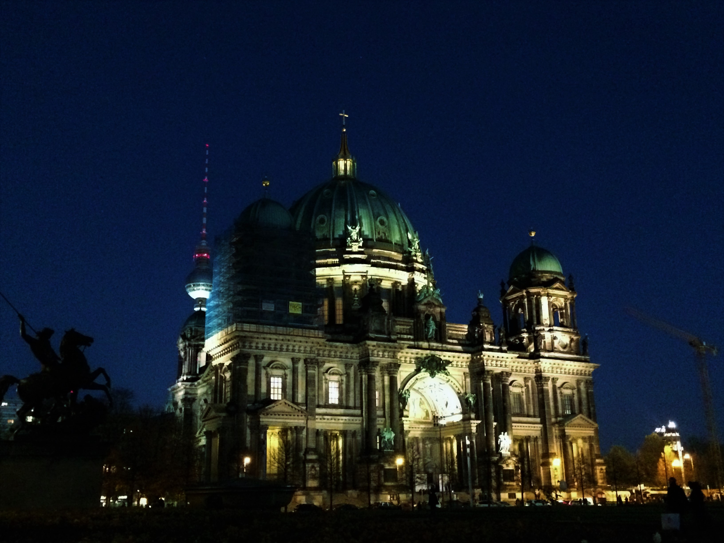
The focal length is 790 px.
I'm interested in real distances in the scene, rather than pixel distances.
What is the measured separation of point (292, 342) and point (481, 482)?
2426 cm

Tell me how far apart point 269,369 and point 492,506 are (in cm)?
2735

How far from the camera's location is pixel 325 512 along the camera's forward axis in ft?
113

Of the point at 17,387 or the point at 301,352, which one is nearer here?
the point at 17,387

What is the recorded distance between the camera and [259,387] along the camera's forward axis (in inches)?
2837

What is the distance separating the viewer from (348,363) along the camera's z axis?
7856 centimetres

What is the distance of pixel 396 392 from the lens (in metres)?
77.8

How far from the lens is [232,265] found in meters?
78.1

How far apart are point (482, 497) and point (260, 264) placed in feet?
103

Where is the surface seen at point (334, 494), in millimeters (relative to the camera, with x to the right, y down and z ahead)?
(-2514, 20265, 71688)

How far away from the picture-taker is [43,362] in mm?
30781

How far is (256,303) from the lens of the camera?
7519 cm

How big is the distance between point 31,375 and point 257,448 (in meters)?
40.3

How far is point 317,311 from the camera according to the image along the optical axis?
79.9 m

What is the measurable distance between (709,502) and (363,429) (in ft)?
101

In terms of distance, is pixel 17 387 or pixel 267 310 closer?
pixel 17 387

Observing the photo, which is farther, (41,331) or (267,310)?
(267,310)

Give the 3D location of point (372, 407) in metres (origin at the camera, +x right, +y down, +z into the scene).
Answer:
(0.97, 13.03, 75.50)

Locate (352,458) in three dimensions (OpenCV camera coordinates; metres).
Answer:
(-0.92, 17.89, 75.38)

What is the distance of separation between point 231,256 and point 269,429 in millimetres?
17902

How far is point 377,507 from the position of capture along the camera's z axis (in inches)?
2076
